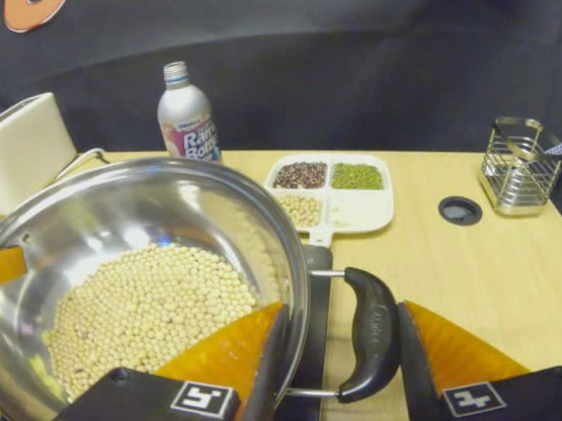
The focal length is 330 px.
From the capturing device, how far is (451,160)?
0.435 metres

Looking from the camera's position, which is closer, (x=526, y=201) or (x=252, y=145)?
(x=526, y=201)

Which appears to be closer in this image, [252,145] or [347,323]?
[347,323]

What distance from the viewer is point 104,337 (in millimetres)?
204

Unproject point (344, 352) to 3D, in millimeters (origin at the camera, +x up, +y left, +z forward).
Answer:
(-125, -44, 228)

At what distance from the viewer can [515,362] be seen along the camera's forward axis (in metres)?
0.073

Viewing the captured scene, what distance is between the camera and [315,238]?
0.335 metres

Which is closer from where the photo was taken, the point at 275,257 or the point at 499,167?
the point at 275,257

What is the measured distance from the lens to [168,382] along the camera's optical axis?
0.078m

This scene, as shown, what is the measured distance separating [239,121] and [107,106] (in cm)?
32.2

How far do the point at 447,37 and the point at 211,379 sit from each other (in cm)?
60.5

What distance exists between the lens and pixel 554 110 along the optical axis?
0.447m

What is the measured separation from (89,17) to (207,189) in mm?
608

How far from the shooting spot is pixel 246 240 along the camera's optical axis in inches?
9.19

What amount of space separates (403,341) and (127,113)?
28.88 inches

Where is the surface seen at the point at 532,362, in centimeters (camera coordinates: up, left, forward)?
(-14.9, -19.0, 17.8)

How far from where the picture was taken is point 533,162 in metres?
0.266
